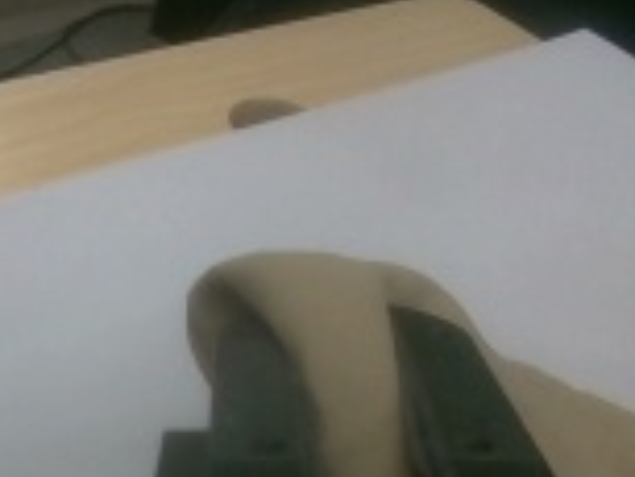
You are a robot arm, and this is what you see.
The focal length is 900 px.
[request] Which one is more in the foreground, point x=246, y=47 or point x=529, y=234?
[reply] point x=529, y=234
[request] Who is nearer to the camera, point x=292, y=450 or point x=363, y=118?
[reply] point x=292, y=450
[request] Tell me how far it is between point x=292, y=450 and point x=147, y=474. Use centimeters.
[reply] around 18.6cm
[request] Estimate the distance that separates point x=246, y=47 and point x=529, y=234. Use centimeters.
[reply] around 20.2cm
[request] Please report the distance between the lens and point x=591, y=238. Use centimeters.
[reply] around 41.1cm
